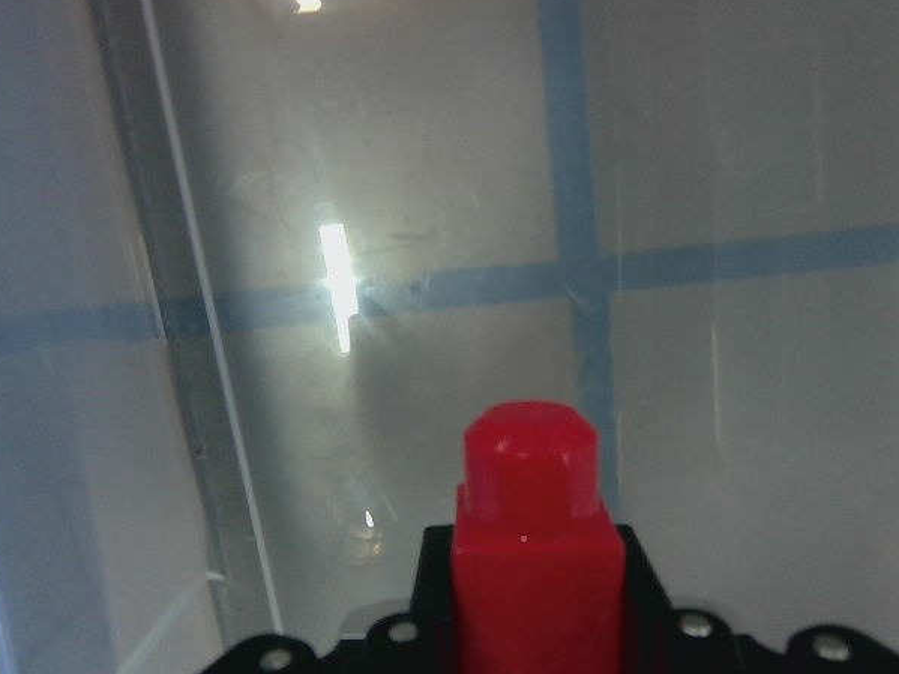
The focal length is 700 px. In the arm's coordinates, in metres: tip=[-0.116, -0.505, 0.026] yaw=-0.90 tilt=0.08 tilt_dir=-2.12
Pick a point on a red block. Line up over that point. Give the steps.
Red block: pixel (538, 547)
Spot straight below the gripper: (517, 508)
Error right in the image ≈ -0.002 m
Error up in the image ≈ 0.025 m (as if seen from straight overhead; perspective puts the point's pixel below the landing spot)
Image right, in the arm's axes = (cos(yaw), sin(yaw)) = (cos(-0.90), sin(-0.90)) = (0.622, -0.783)
Image up, in the arm's axes = (-sin(yaw), cos(yaw)) = (0.783, 0.622)
Move = error right × image right + error up × image up = -0.002 × (0.622, -0.783) + 0.025 × (0.783, 0.622) = (0.018, 0.017) m
Target = tip + move = (-0.116, -0.505) + (0.018, 0.017) = (-0.098, -0.488) m
Distance to move = √(0.018² + 0.017²) = 0.025 m
Lined up before moving (within 0.02 m)? 0.025 ≥ 0.02, so no
